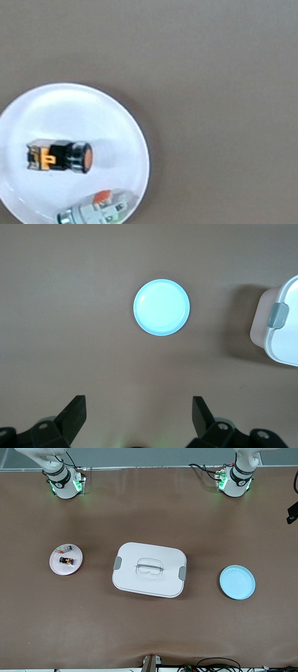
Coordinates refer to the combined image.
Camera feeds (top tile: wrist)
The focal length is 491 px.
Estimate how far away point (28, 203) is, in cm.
58.6
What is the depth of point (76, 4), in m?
0.525
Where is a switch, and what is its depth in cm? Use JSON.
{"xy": [57, 156], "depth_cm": 53.4}
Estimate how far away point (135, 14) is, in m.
0.525
